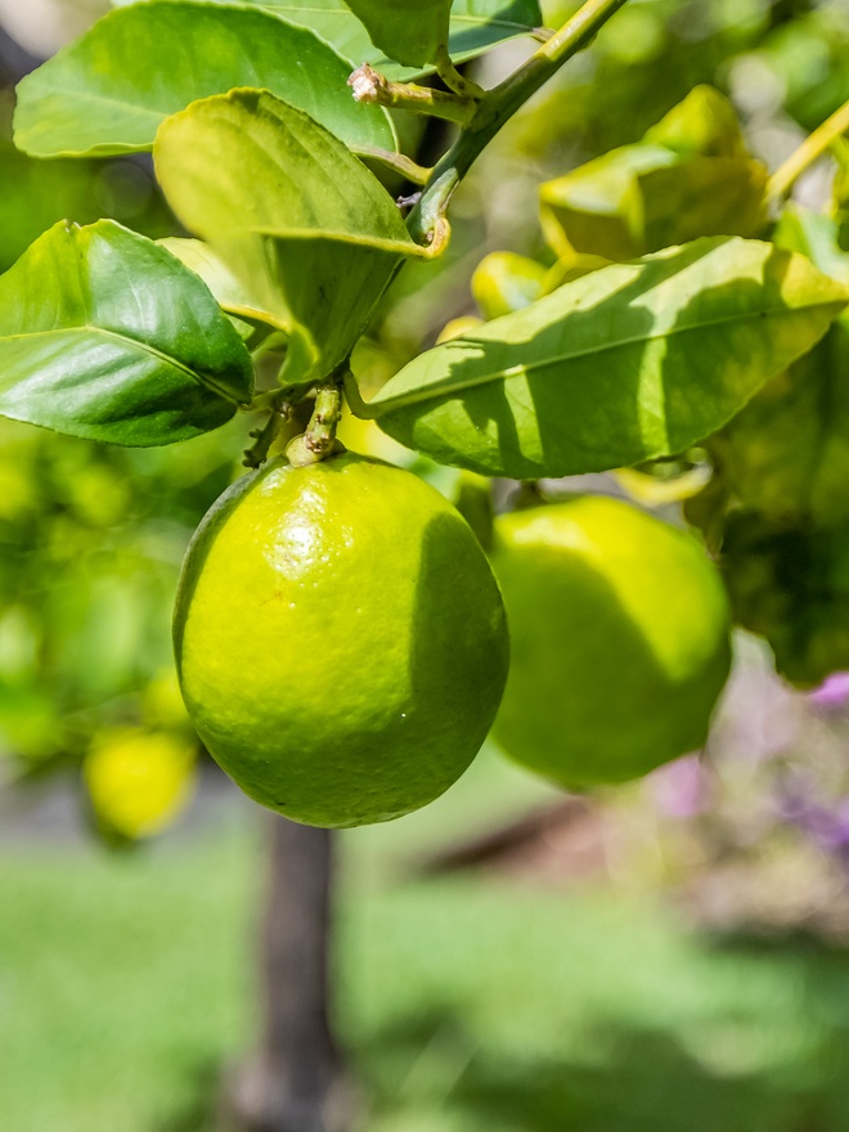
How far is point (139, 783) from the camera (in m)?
1.176
